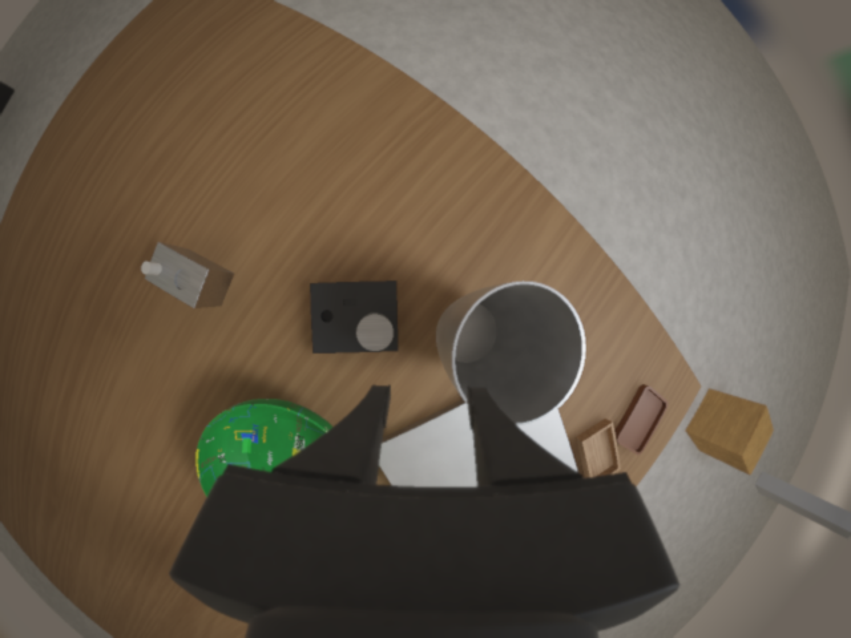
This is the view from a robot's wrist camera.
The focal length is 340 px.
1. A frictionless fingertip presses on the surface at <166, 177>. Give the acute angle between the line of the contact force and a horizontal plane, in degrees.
90
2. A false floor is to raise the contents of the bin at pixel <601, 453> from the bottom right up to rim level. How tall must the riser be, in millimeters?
12
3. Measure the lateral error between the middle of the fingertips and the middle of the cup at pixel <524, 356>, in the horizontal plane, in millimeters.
63
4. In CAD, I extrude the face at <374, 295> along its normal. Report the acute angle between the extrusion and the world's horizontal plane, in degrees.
90
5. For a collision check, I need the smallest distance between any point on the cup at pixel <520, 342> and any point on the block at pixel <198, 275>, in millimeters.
185
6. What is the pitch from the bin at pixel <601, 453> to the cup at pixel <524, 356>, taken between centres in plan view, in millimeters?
222
